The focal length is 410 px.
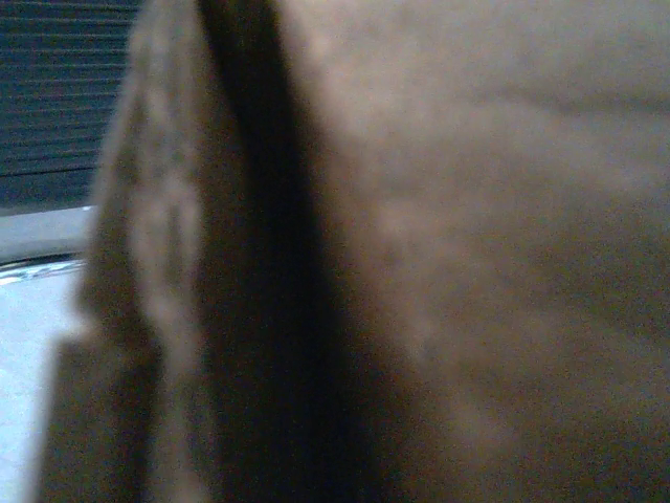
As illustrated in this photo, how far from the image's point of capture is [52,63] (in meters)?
0.14

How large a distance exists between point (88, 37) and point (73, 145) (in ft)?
0.13

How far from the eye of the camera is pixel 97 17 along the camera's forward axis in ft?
0.48

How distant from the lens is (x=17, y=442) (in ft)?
0.74

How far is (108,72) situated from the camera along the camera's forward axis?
15.1cm

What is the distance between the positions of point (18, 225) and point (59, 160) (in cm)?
8.0

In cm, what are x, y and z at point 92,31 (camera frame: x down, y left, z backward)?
(-8.0, 8.5, -14.7)

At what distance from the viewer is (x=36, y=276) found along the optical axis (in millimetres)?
209

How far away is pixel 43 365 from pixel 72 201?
0.12m

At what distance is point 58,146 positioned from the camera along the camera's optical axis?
150mm

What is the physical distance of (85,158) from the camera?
0.506 feet

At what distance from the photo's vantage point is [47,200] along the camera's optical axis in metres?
0.15

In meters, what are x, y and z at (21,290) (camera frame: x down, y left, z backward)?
(0.020, 0.160, -0.212)

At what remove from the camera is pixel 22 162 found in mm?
148

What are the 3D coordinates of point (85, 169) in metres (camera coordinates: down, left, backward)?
(-0.032, 0.093, -0.155)
